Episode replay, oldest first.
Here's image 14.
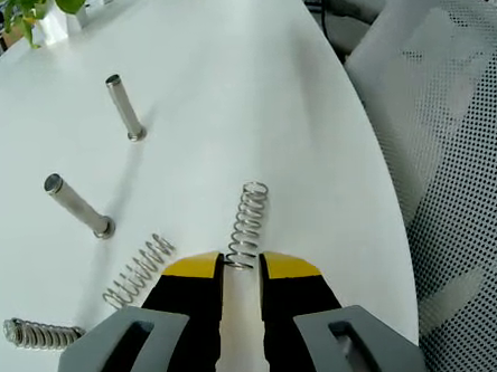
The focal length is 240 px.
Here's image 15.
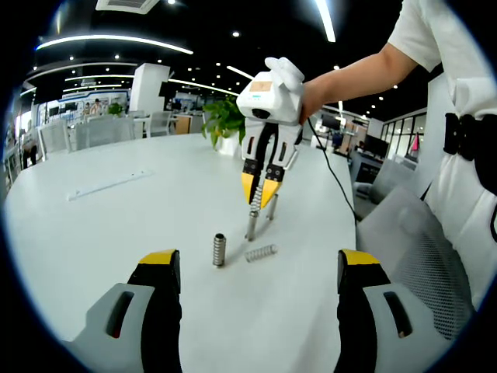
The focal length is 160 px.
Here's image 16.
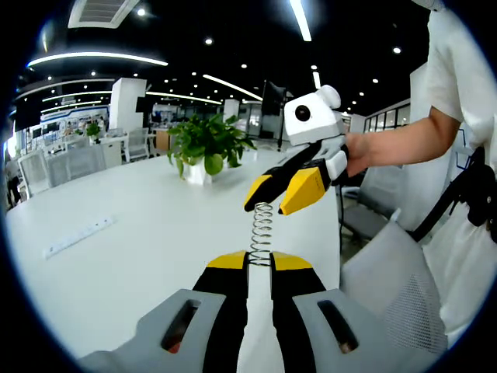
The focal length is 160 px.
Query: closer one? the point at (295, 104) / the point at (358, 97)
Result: point at (295, 104)
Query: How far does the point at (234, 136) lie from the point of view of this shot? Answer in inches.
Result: 25.2
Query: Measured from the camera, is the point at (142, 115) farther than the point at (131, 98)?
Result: yes
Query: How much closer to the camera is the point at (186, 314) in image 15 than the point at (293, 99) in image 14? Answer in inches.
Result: 2.9
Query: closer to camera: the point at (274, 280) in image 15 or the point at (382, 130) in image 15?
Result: point at (274, 280) in image 15
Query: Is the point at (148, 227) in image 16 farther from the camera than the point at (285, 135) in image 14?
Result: yes
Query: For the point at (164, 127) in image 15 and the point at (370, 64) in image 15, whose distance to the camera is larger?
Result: point at (164, 127) in image 15
